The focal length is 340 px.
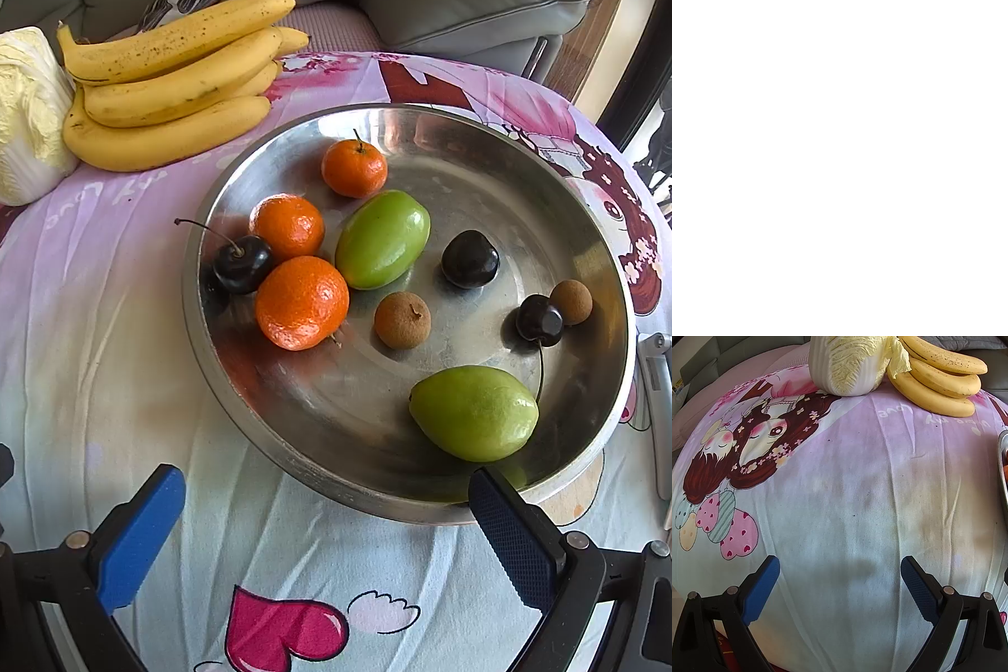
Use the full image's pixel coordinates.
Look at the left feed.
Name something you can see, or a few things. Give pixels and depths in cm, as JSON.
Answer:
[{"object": "round steel bowl", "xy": [535, 220], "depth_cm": 19.0}, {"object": "pink cartoon-print cloth", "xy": [56, 319], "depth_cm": 16.1}]

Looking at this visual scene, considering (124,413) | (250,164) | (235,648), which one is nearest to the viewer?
(235,648)

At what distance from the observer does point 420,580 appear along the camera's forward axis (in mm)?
115

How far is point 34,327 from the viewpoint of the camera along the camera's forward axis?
158 millimetres

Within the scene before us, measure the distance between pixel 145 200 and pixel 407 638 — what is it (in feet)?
0.960

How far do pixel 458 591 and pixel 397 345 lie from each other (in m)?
0.117

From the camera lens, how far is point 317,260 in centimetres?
14.2

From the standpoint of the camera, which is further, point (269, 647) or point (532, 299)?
point (532, 299)

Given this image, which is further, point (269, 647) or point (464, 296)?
point (464, 296)

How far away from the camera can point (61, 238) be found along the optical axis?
0.603ft

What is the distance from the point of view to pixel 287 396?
14.4 cm

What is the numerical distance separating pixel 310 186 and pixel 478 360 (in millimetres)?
138

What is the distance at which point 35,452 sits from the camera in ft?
0.421

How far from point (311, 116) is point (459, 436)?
193 millimetres

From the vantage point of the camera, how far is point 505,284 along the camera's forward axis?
7.01 inches

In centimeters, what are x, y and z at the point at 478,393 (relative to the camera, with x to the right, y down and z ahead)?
(5.4, 2.1, 12.0)

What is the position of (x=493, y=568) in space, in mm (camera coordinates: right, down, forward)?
(73, 103, 116)

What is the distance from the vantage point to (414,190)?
201mm
